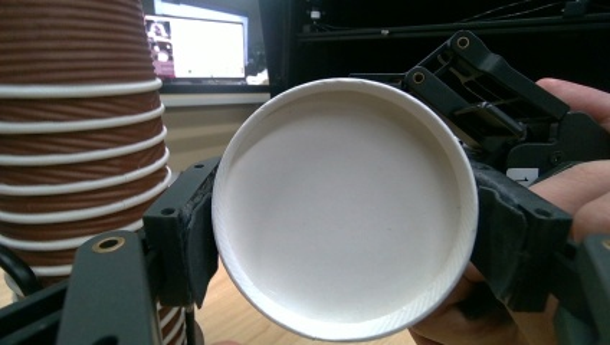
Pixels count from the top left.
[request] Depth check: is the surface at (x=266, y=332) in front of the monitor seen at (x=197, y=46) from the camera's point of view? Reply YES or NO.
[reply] YES.
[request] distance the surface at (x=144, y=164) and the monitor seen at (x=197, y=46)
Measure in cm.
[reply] ~204.8 centimetres.
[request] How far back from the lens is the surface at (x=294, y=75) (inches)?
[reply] ~63.3 inches.
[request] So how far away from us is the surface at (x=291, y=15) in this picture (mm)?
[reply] ~1541 millimetres.
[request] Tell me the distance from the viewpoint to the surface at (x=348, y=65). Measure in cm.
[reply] ~151.5 centimetres.
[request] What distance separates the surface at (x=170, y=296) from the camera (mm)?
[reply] ~78 millimetres.
